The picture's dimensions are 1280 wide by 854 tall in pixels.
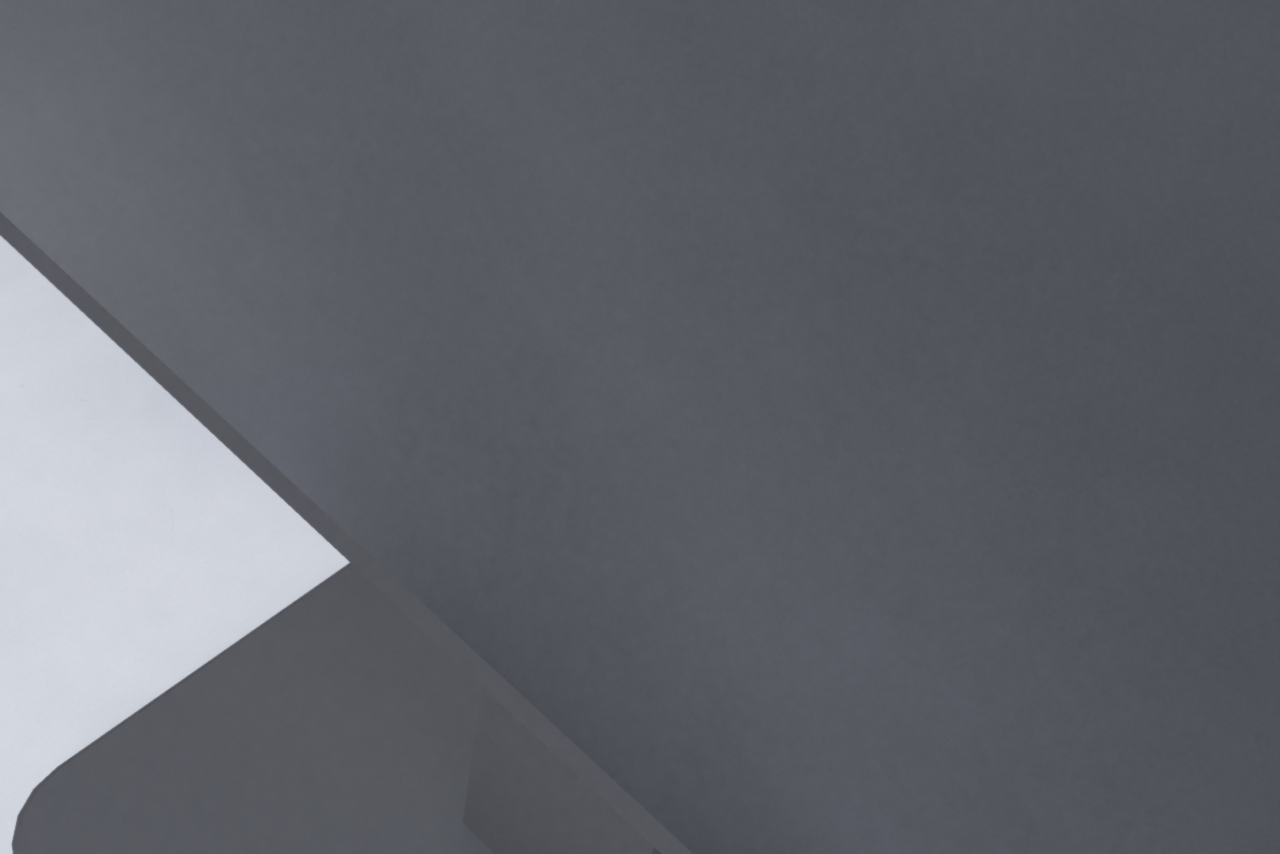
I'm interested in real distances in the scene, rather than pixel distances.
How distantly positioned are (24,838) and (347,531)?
128 mm

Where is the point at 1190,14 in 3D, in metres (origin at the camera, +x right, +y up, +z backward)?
(0.056, 0.042, -0.184)

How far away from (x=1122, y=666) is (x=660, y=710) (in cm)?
11.6

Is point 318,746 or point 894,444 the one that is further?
point 318,746

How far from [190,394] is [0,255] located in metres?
0.196

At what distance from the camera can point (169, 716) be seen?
0.471 meters

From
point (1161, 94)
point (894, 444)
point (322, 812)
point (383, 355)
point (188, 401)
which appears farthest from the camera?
point (322, 812)

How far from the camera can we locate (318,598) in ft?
1.644

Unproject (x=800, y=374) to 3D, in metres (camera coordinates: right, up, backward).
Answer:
(0.023, 0.008, -0.257)

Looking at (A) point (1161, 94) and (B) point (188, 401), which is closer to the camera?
(A) point (1161, 94)

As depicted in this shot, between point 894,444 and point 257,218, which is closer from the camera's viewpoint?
point 894,444

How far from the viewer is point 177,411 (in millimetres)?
549

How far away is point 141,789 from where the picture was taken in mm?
457

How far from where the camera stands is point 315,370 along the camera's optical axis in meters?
0.366

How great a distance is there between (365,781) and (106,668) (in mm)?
82

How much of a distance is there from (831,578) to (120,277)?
20.9cm

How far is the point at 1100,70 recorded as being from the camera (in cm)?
19.5

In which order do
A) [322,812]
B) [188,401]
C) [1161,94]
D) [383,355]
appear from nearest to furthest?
[1161,94]
[383,355]
[188,401]
[322,812]

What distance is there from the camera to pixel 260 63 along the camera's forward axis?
319 millimetres

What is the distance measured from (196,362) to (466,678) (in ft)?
0.427

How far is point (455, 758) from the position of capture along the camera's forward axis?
475 millimetres

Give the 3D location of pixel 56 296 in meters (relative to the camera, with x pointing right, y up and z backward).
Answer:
(-0.187, 0.042, -0.572)

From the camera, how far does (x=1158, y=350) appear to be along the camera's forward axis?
0.209m
